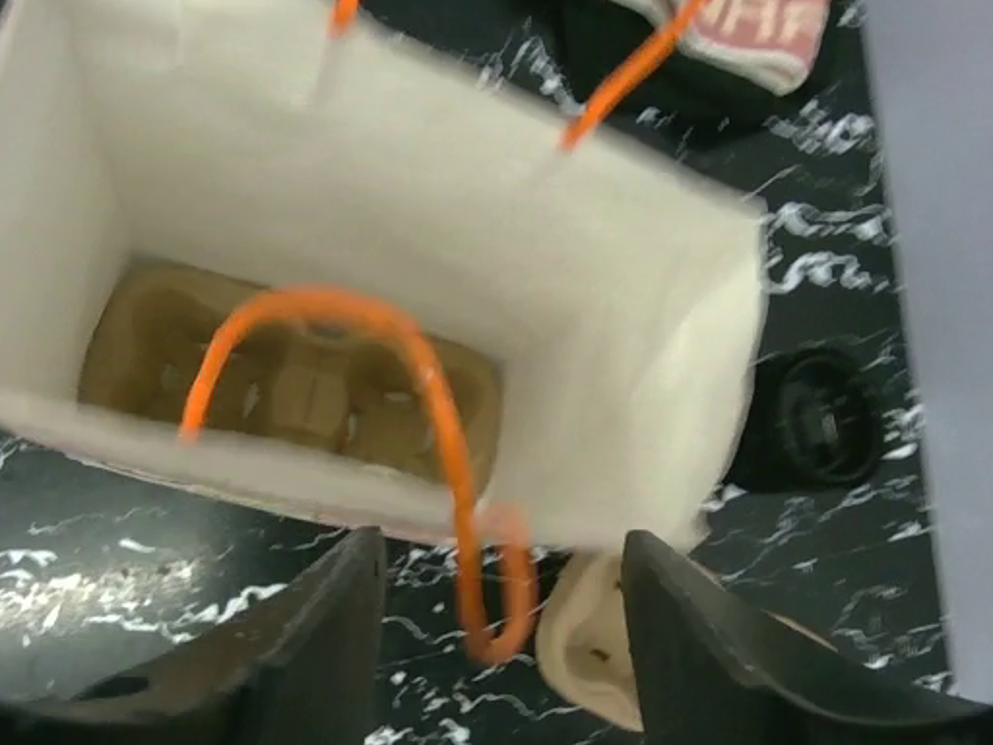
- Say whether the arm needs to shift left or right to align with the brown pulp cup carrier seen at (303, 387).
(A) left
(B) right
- A
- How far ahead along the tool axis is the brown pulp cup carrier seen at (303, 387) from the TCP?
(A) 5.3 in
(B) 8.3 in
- B
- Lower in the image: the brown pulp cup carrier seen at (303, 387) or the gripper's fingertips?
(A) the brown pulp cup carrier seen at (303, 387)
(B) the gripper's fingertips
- B
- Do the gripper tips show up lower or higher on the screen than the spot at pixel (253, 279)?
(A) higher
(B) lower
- B
